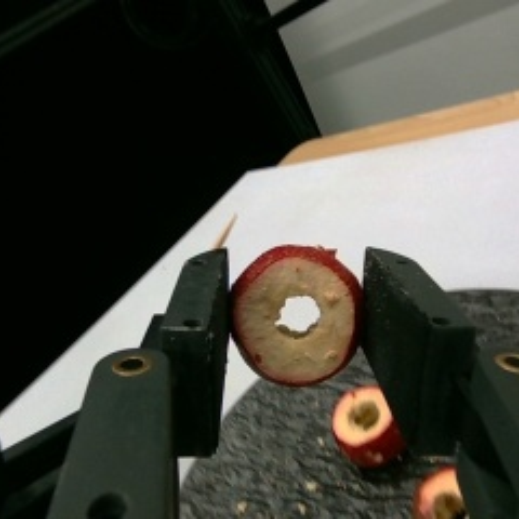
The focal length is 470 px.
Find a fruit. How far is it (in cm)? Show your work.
Pixel: (295, 355)
Edge pixels: (296, 245), (296, 386)
Size in the image = 386 - 245 = 141 px
Real size ≈ 2.6 cm
Depth = focal length · real size / size in the image = 470 · 2.6 / 141 = 8.7 cm
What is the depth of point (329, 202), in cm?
41.9
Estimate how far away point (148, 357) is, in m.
0.070
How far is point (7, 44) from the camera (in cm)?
113.3
